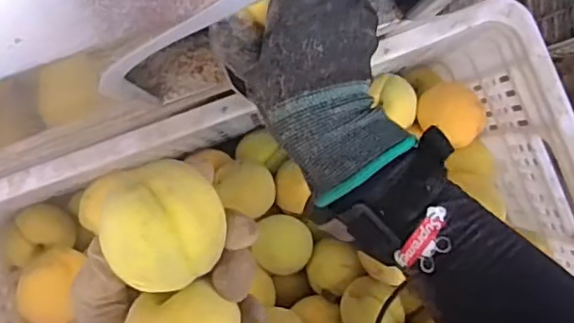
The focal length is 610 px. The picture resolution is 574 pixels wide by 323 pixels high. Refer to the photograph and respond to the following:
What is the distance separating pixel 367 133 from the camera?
348mm

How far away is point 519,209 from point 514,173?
4.7 centimetres

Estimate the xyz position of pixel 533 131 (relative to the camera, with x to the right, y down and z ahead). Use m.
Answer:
(0.231, -0.028, 0.551)

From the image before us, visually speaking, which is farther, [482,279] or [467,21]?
[467,21]

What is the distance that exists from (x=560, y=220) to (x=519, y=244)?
27.3 centimetres

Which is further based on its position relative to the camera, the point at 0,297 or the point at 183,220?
the point at 0,297

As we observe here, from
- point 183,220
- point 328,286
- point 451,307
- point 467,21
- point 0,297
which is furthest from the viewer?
point 328,286

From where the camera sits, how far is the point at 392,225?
34.4 cm

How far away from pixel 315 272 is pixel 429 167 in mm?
343

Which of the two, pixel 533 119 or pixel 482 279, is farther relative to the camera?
pixel 533 119

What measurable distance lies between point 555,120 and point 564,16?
976 mm

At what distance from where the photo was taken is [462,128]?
62.3 centimetres

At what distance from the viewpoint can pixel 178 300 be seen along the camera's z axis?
0.326m

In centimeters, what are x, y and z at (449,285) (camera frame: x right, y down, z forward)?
(9.0, 6.9, 33.8)

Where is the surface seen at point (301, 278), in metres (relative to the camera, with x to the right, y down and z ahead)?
(0.017, 0.127, 0.676)

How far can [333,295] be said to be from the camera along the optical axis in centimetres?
66.5

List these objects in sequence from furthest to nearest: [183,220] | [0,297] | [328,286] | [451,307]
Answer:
[328,286] > [0,297] > [451,307] > [183,220]

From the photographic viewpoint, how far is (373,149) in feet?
1.139

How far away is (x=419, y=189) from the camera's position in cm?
33.7

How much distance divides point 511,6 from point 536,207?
0.222 m

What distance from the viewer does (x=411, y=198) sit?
13.28 inches

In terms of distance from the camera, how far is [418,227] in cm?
33.7

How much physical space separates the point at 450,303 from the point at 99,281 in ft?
0.633
